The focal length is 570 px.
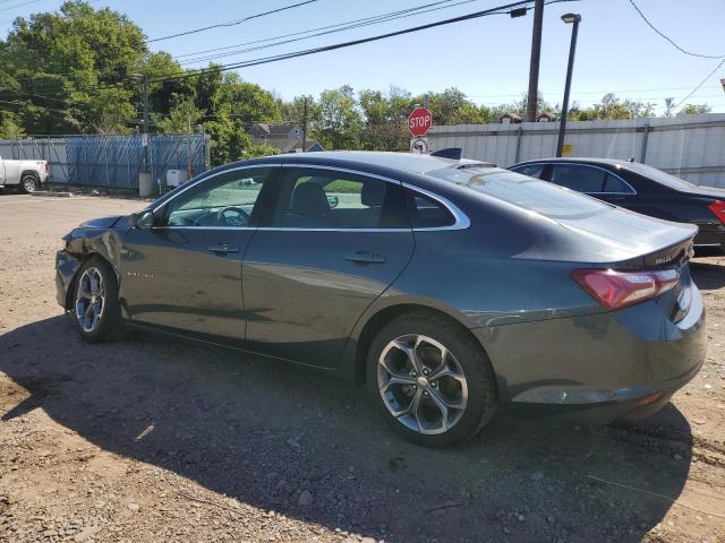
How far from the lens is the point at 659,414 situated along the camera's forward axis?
11.6ft

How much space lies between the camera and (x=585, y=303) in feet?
8.55

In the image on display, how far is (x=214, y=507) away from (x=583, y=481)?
1.82 meters

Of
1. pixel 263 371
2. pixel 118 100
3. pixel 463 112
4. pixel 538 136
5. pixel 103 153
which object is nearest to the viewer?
pixel 263 371

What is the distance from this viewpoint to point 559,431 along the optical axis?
3.37m

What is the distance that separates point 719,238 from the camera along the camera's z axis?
6902 mm

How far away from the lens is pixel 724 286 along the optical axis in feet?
22.6

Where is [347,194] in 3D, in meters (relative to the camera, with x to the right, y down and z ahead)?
(-0.10, -0.49, 3.58)

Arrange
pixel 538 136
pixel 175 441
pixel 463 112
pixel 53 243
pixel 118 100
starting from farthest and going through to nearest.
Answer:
1. pixel 463 112
2. pixel 118 100
3. pixel 538 136
4. pixel 53 243
5. pixel 175 441

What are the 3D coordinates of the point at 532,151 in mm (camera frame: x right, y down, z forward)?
(5378, -3806, 17969)

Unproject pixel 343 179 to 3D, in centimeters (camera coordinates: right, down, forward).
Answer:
(-12, -58, 356)

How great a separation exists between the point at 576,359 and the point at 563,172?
597cm

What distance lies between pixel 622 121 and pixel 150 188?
1907 cm

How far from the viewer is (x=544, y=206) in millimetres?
3205

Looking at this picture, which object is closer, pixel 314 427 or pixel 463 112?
pixel 314 427

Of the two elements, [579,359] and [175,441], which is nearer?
[579,359]

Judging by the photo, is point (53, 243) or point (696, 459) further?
point (53, 243)

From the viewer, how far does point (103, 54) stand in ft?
207

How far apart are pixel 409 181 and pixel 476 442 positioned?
153 cm

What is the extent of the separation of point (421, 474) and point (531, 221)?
1.42m

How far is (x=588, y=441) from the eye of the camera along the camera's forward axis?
10.6ft

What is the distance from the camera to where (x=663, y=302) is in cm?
271

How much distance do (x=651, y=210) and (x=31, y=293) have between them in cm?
759
